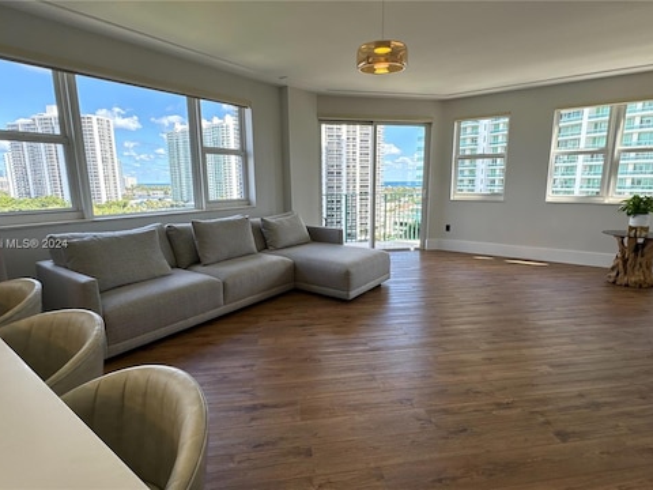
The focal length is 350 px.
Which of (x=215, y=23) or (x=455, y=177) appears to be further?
(x=455, y=177)

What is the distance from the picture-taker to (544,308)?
326 cm

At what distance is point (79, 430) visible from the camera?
58cm

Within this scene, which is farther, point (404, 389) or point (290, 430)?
point (404, 389)

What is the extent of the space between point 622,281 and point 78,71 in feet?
18.8

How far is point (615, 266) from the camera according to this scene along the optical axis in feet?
13.0

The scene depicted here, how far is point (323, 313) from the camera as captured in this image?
318 cm

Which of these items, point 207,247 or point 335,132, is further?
point 335,132

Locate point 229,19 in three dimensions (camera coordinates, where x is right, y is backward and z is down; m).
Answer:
(-0.77, -2.75, -1.78)

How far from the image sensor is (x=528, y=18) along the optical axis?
2.73 m

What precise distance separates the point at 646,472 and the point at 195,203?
413 centimetres

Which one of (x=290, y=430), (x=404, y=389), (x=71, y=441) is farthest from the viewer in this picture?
(x=404, y=389)

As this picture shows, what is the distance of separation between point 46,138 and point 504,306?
13.9 ft

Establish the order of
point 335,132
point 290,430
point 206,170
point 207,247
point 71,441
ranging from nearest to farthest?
1. point 71,441
2. point 290,430
3. point 207,247
4. point 206,170
5. point 335,132

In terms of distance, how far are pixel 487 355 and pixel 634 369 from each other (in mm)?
883

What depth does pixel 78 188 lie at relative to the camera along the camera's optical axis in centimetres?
305

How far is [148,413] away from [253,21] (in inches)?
115

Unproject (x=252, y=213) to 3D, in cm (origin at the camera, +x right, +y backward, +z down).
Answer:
(-98, -461, -42)

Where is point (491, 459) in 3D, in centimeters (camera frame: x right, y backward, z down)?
(73, -154, 95)

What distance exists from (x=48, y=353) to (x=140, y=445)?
581 millimetres

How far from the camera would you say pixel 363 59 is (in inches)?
97.4

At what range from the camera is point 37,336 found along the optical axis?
1191mm

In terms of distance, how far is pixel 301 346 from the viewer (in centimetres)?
258
